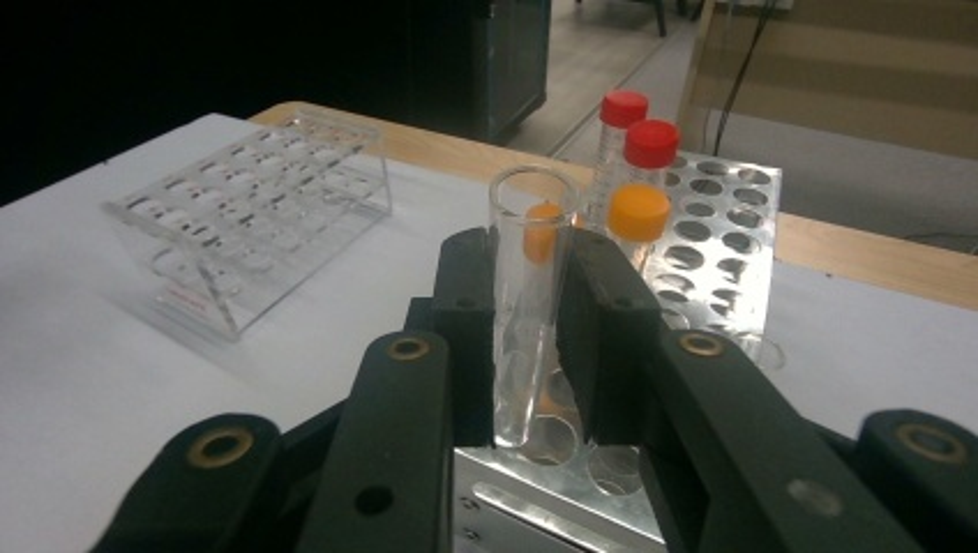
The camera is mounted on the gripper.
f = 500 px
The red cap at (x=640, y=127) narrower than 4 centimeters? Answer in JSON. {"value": true}
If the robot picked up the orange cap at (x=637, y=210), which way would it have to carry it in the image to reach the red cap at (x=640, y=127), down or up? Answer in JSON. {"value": "up"}
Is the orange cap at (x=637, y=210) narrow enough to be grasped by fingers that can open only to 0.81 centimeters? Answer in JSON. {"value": false}
